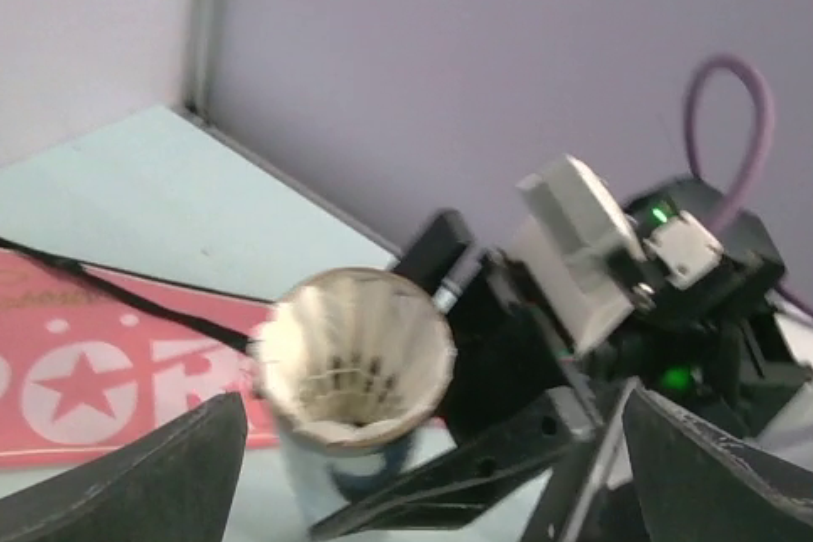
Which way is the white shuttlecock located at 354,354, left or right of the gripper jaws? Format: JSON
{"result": "left"}
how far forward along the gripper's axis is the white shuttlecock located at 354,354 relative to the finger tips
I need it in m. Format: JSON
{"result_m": 0.061}
